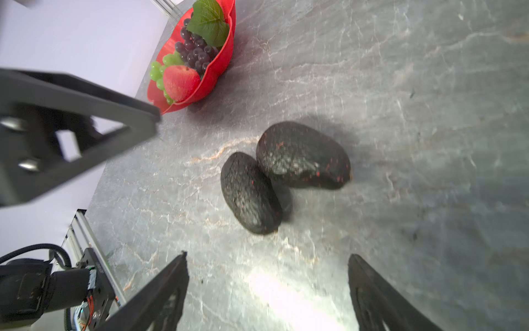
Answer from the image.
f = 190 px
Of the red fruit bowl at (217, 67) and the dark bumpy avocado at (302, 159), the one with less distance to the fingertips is the dark bumpy avocado.
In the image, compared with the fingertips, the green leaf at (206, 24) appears higher.
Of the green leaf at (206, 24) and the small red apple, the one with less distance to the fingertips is the small red apple.
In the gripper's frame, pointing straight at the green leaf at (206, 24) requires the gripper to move up.
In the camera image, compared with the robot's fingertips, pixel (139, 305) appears lower.
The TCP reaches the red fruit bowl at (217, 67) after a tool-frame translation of 7.5 cm left, 7.7 cm up and 26.9 cm forward.
